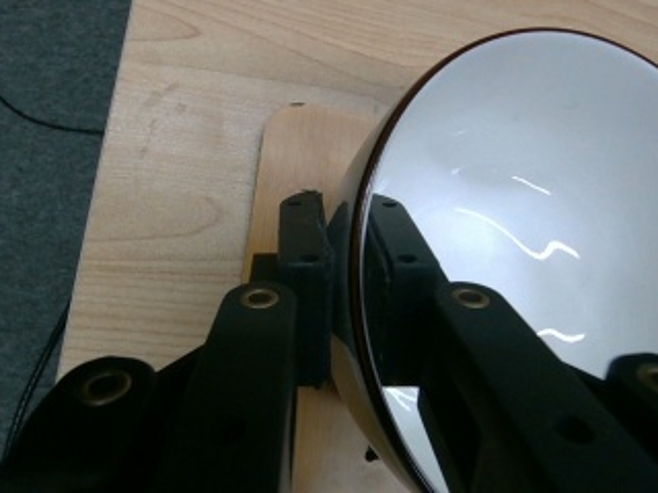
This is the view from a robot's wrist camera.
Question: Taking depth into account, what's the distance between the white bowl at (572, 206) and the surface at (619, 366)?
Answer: 12.0 cm

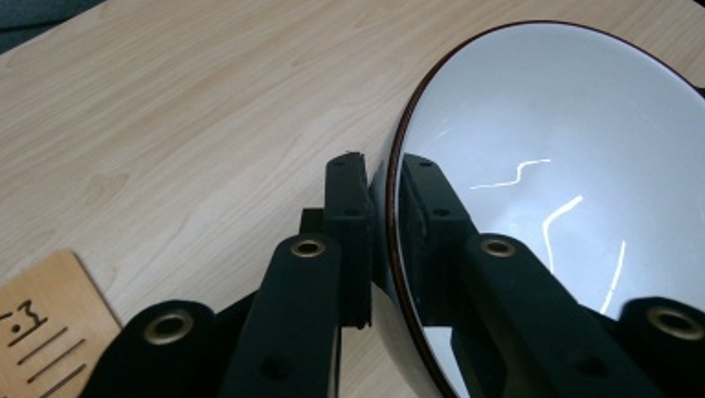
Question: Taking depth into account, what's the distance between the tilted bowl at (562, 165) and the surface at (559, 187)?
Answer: 1.0 cm

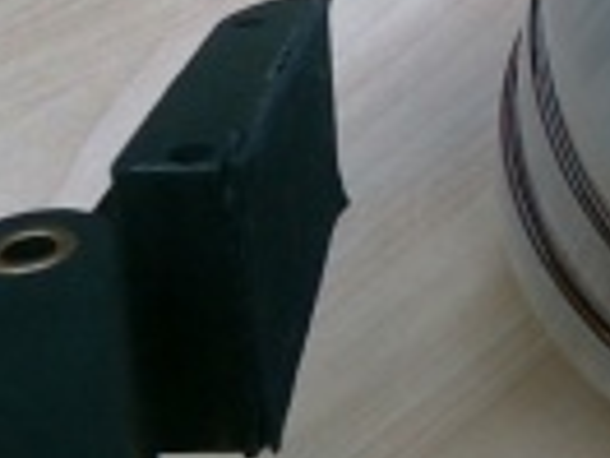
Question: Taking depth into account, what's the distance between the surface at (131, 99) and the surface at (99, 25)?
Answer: 2.4 cm

